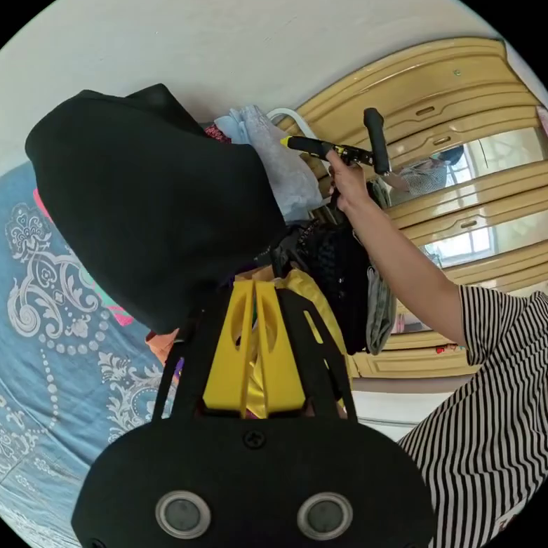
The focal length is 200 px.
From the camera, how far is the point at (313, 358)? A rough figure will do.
Its depth is about 3 in.

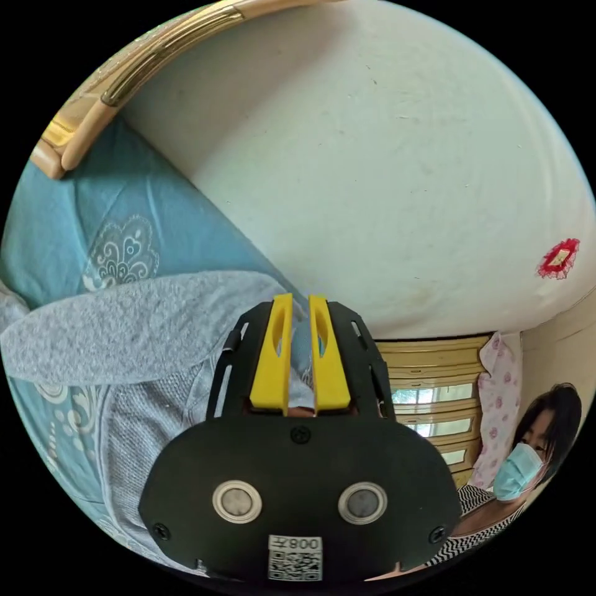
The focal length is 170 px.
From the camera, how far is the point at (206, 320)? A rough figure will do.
Its depth is about 11 in.

